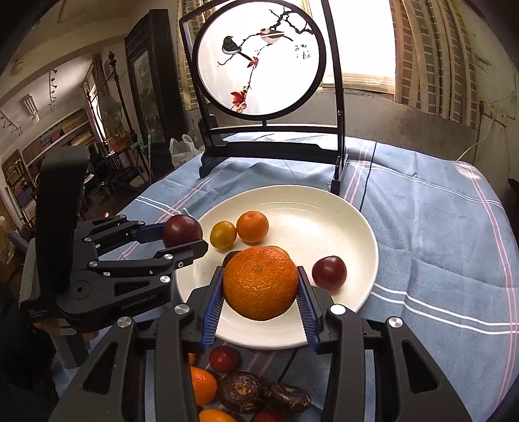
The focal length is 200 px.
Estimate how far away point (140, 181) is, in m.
2.122
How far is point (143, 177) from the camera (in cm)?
201.3
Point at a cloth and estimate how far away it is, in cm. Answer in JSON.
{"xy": [413, 189], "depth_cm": 31.8}
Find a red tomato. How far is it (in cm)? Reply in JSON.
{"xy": [224, 358], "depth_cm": 15.3}
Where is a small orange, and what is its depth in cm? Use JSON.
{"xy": [253, 224], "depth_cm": 26.4}
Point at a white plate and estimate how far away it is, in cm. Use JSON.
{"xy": [312, 223], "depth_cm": 29.2}
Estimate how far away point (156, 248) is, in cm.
30.7
